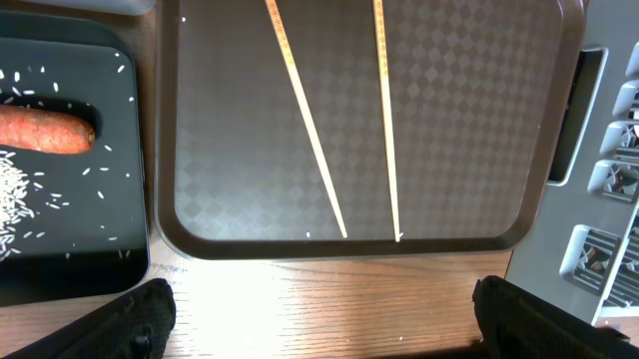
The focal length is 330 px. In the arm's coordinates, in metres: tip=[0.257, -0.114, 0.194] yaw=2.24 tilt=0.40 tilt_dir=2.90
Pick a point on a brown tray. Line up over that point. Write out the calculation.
Brown tray: at (482, 56)
Where the gripper would land: (247, 171)
Error right in the picture ~ 0.239 m
Error up in the picture ~ 0.108 m
Picture right, in the arm's axes = (cos(yaw), sin(yaw)) = (cos(2.24), sin(2.24)) = (-0.620, 0.784)
Picture up, in the arm's axes = (-sin(yaw), cos(yaw)) = (-0.784, -0.620)
Move = error right * picture right + error up * picture up = 0.239 * (-0.620, 0.784) + 0.108 * (-0.784, -0.620) = (-0.233, 0.120) m
Target = tip + move = (0.257, -0.114) + (-0.233, 0.120) = (0.024, 0.006) m
Distance to move = sqrt((-0.233)**2 + 0.120**2) = 0.262 m
Already lined up (within 0.02 m)? 0.262 >= 0.02, so no
